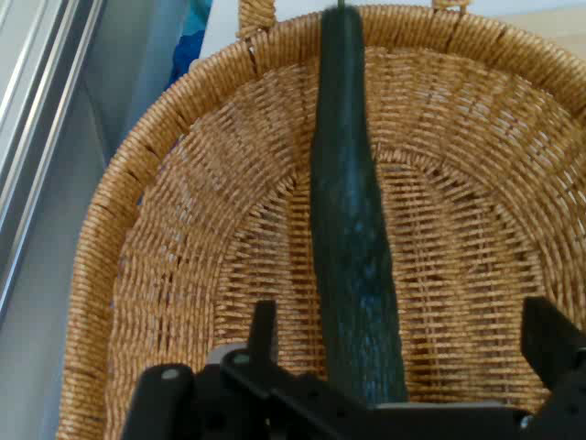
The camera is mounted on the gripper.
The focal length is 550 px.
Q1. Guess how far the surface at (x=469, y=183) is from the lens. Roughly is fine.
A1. 300 millimeters or so.

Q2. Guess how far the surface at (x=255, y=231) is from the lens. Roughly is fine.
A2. 309 millimeters or so.

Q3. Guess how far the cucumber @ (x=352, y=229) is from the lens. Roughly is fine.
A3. 243 millimeters or so.

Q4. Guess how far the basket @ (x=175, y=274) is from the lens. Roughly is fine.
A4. 286 millimeters or so.

